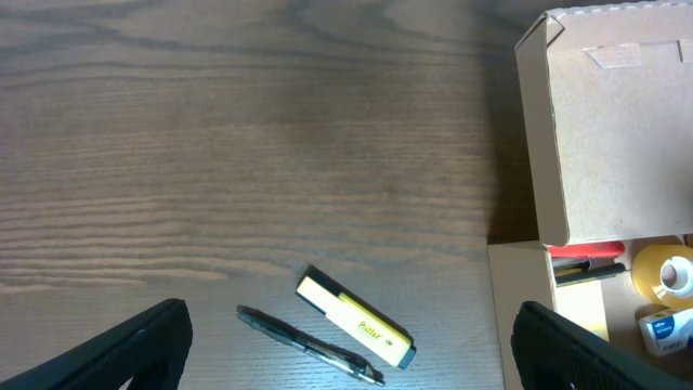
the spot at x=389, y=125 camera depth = 33.8 cm
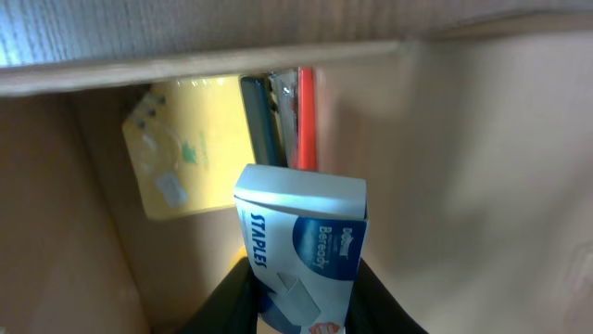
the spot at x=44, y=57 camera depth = 14.6 cm
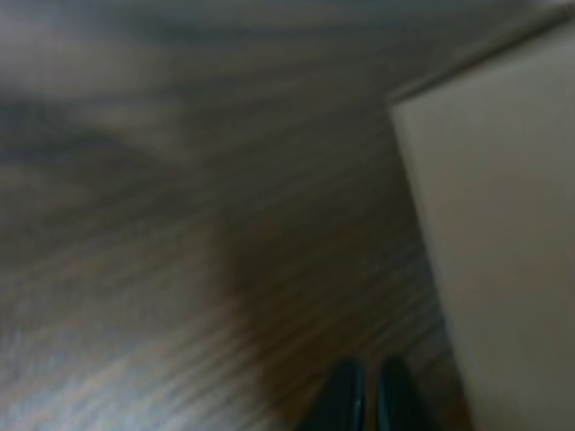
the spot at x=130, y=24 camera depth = 18.3 cm
